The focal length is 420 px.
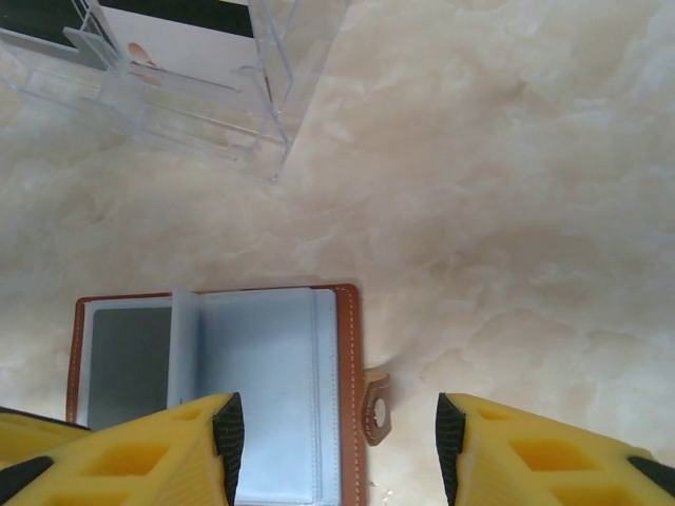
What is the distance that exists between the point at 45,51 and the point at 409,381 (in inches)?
10.45

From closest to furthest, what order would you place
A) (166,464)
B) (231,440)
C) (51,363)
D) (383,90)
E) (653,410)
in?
(166,464) → (231,440) → (653,410) → (383,90) → (51,363)

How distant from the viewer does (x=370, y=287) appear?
196 millimetres

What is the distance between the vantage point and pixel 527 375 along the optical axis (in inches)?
6.87

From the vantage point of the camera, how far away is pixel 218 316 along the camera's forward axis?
0.202 metres

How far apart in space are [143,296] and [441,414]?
18.5cm

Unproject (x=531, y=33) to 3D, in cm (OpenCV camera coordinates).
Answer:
(9.3, -10.8, 19.7)

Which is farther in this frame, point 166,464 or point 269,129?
point 269,129

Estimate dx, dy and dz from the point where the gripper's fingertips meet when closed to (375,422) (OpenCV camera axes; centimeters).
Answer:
(1.6, 3.7, 8.8)

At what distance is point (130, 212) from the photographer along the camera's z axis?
23.6cm

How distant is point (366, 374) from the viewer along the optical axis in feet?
0.614

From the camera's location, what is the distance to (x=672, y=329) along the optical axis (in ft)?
0.540

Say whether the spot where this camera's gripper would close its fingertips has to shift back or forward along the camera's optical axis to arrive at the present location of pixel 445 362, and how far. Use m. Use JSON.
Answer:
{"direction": "forward", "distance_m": 0.090}

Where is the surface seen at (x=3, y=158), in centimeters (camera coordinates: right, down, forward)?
(-21.7, -6.4, 26.7)

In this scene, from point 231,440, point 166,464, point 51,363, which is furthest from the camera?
point 51,363

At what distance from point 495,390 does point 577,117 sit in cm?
12.8

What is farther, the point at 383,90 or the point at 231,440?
the point at 383,90

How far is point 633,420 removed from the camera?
0.534 ft

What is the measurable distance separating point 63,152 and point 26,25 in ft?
0.225

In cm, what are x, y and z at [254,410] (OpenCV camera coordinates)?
(-3.8, 7.0, 19.0)

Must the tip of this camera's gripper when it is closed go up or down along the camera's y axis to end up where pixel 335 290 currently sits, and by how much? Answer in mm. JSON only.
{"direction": "up", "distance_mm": 20}

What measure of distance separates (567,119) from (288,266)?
0.147 meters

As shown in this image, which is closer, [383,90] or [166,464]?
[166,464]

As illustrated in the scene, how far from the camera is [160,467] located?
6.2cm

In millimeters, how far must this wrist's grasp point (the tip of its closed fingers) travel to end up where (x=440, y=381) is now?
102

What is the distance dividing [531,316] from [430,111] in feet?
0.352

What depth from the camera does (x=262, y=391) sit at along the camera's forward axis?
19.1 cm
